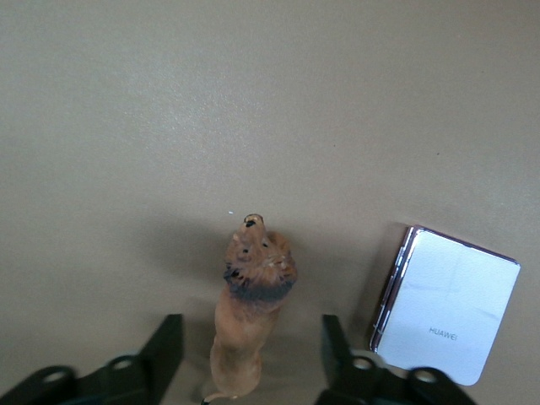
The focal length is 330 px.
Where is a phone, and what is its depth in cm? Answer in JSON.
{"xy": [445, 303], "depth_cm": 19.7}
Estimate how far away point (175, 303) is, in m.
0.199
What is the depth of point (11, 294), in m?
0.192
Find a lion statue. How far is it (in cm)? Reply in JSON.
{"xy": [250, 317], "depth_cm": 14.4}
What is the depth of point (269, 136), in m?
0.196
